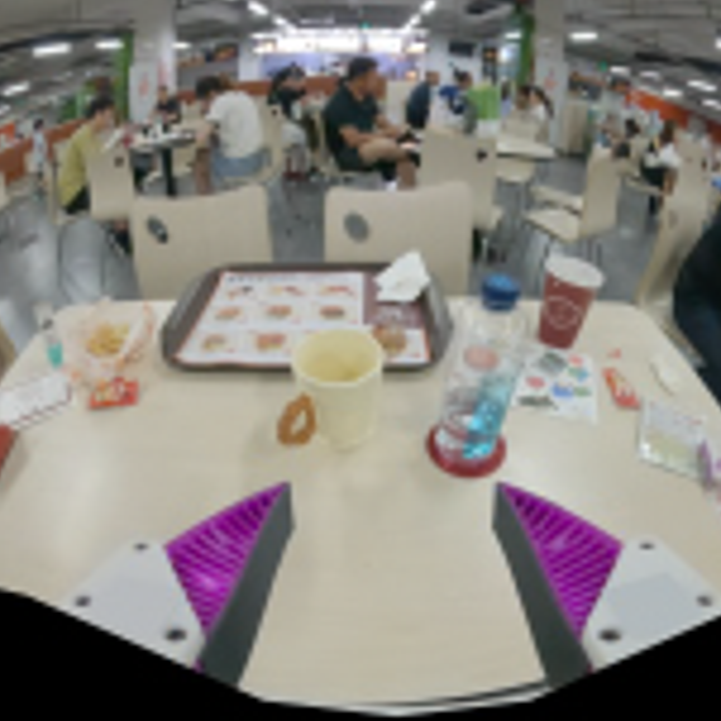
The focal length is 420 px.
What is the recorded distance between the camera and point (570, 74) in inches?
206.52

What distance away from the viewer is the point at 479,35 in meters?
5.607

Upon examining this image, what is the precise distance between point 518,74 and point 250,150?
5.434 meters

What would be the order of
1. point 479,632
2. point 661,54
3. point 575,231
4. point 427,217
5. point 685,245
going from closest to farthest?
1. point 479,632
2. point 427,217
3. point 685,245
4. point 575,231
5. point 661,54

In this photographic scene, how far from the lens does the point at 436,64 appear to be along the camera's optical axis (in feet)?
19.808

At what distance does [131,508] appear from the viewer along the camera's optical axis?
1.227 feet

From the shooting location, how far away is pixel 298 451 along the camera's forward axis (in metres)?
0.447

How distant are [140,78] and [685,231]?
7.434 m

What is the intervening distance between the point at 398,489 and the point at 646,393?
0.396 metres

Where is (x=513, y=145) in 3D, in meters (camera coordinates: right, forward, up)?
(0.854, 2.040, 1.225)

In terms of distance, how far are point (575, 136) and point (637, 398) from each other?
704.5 cm

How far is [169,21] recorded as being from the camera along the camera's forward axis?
173.71 inches

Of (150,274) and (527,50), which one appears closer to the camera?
(150,274)

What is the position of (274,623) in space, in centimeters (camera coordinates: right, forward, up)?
(-7.8, 29.6, -22.2)

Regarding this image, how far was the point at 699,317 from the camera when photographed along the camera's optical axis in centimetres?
101.1

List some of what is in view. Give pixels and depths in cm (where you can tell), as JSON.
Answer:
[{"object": "table", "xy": [389, 594], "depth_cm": 32.0}, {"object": "grey tray", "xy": [298, 317], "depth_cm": 63.7}, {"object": "clear bottle", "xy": [484, 379]}, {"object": "pale cup", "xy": [331, 384]}]

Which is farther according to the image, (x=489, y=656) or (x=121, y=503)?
(x=121, y=503)

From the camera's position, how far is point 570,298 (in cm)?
52.3
